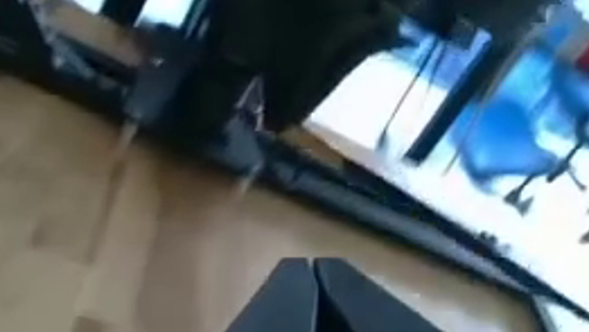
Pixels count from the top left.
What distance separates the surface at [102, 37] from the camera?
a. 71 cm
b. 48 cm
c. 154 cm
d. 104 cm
a
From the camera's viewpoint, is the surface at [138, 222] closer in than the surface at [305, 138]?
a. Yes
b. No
a
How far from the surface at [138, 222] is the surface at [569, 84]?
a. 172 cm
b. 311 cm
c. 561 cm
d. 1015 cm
b
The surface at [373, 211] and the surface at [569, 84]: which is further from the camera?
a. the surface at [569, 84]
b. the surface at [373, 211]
a
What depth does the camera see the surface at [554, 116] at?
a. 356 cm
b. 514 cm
a
